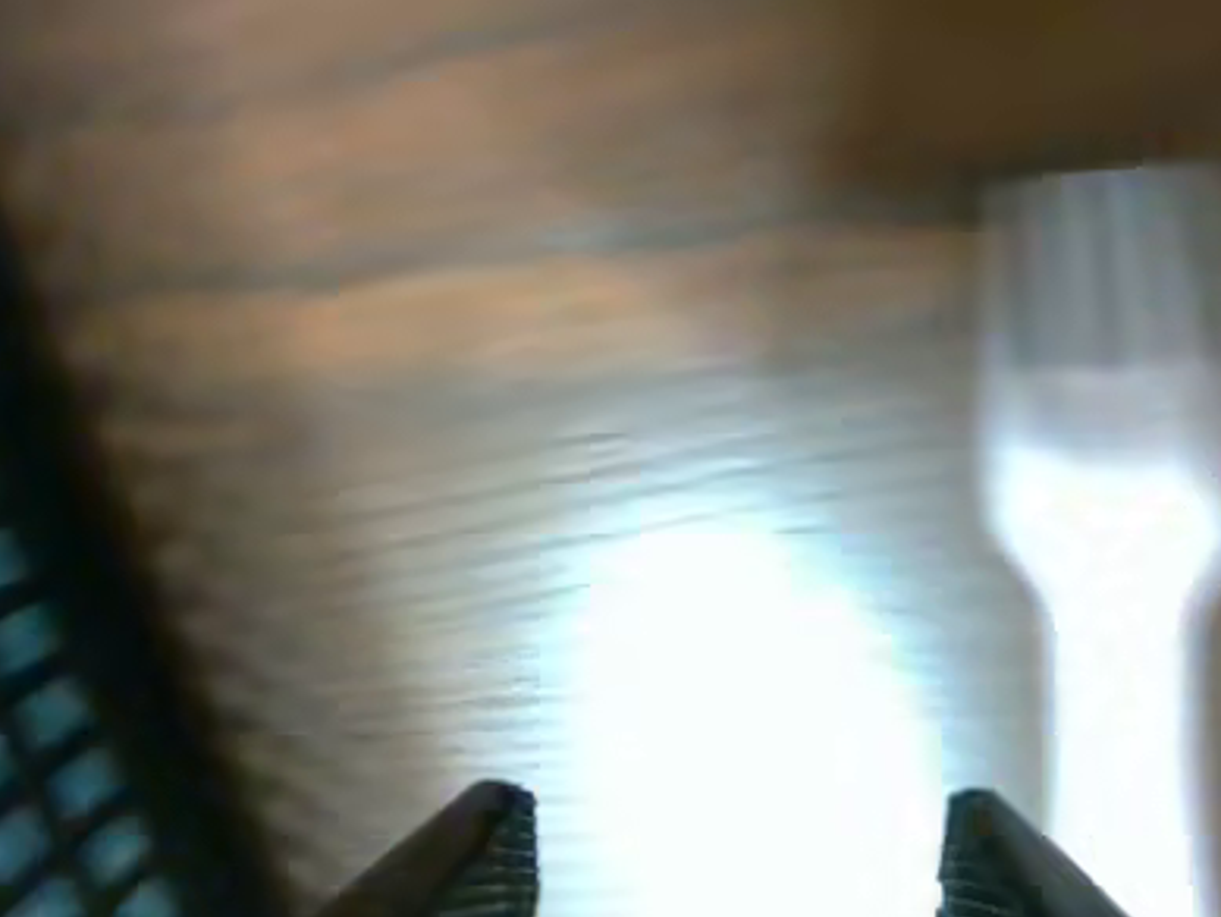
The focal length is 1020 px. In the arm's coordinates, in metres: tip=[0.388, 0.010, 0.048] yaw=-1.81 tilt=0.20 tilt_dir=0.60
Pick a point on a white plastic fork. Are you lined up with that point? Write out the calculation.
White plastic fork: at (1115, 403)
Going straight down, the gripper lands at: (794, 607)
Offset right in the image: about 0.042 m
Offset up in the image: about 0.033 m
Image right, in the arm's axes = (cos(yaw), sin(yaw)) = (cos(-1.81), sin(-1.81)) = (-0.237, -0.972)
Image up, in the arm's axes = (-sin(yaw), cos(yaw)) = (0.972, -0.237)
Move = offset right * image right + offset up * image up = 0.042 * (-0.237, -0.972) + 0.033 * (0.972, -0.237) = (0.022, -0.049) m
Goal = tip + move = (0.388, 0.010) + (0.022, -0.049) = (0.410, -0.039) m
Distance to move = sqrt(0.022^2 + (-0.049)^2) = 0.054 m
Lined up (within 0.02 m)? 0.054 >= 0.02, so no
